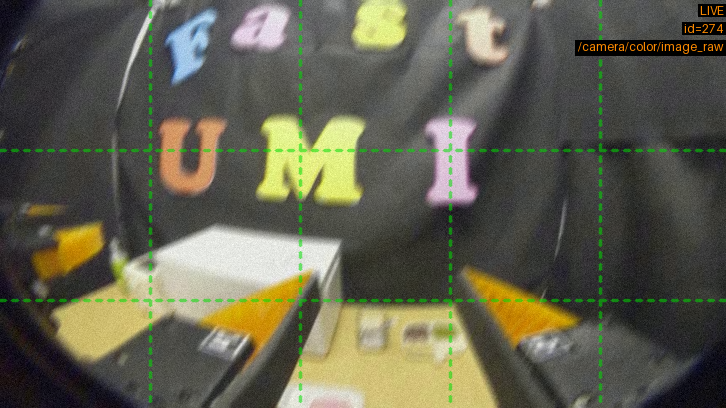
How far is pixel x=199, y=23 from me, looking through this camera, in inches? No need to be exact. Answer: 27 inches.
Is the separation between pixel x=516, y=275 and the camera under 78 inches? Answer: Yes.
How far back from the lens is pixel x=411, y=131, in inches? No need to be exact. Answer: 32 inches.
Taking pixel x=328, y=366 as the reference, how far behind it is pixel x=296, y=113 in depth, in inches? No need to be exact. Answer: 13 inches.
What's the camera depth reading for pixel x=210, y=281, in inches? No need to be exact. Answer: 19 inches.
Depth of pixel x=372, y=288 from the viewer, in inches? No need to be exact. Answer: 36 inches.
